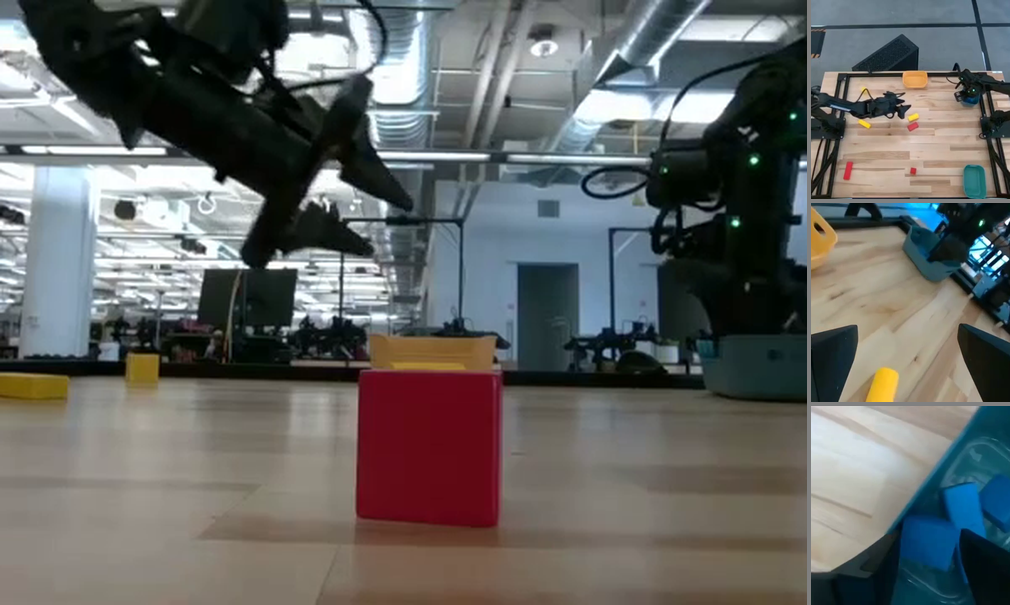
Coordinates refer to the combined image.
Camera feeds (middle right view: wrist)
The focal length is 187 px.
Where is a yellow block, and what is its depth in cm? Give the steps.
Pixel: (884, 385)
Edge pixels: (872, 383), (896, 391)
Apparent size = √((896 − 872)² + (391 − 383)²) = 25 px
Real size ≈ 3.0 cm
Depth = focal length × real size ÷ apparent size = 187 × 3.0 ÷ 25 = 22.4 cm
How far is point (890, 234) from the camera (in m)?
0.520
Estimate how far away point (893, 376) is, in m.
0.219
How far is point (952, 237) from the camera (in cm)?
37.8
